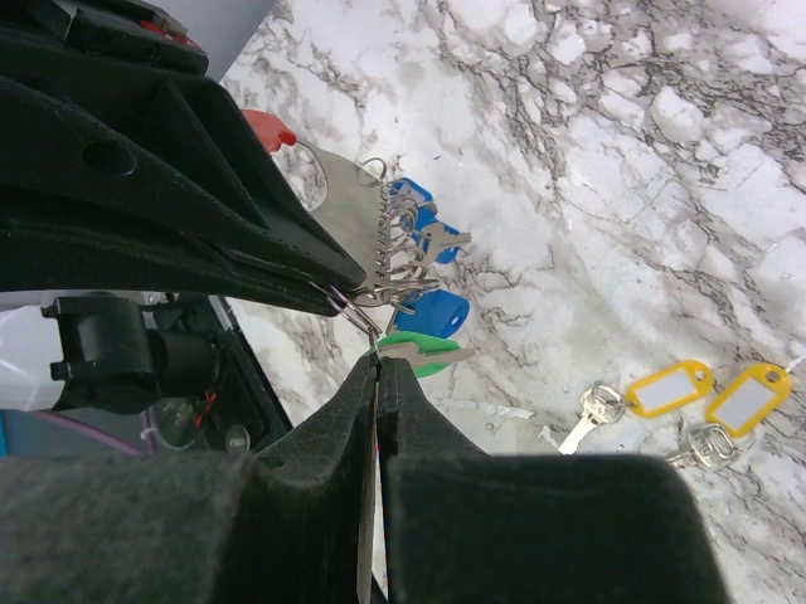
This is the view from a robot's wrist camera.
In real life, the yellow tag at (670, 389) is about 4.8 centimetres long.
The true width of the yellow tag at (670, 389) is 2.2 centimetres.
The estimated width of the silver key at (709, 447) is 2.7 centimetres.
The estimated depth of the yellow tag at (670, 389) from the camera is 28.5 centimetres.
